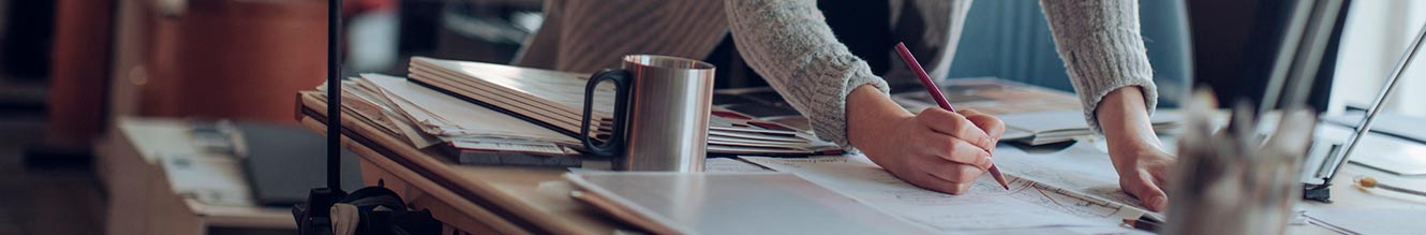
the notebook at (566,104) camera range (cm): 177.6
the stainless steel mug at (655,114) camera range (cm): 164.4
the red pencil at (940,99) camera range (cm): 179.7
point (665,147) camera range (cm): 165.0
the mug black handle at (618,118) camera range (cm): 166.5
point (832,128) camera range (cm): 185.6
